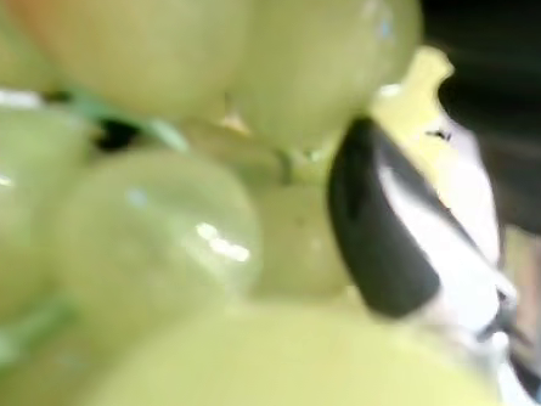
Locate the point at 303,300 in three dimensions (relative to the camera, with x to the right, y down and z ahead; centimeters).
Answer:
(0.6, 1.8, 7.1)

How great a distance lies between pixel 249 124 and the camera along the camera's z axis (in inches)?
3.23

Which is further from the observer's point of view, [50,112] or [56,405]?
[50,112]

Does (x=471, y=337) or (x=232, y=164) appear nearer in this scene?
(x=471, y=337)

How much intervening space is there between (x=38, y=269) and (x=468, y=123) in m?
0.09

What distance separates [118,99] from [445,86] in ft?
0.22

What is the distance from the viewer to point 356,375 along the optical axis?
0.175 ft

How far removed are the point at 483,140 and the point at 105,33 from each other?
77 mm

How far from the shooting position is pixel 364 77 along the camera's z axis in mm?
66

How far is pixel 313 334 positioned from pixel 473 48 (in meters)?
0.06

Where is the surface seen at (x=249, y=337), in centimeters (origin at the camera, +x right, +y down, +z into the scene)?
(-0.3, 2.2, 6.4)

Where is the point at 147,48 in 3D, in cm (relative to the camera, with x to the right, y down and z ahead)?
(-1.9, -2.5, 6.5)

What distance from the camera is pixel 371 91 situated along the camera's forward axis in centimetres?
6.7

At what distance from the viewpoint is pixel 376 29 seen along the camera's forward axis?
0.06m

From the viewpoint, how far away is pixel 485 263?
0.06 metres

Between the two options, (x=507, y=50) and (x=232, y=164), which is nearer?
(x=507, y=50)

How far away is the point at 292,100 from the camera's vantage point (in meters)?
0.07

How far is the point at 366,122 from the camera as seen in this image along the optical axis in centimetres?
6.6

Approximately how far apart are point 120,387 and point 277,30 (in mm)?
60

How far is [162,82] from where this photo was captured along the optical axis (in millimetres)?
69
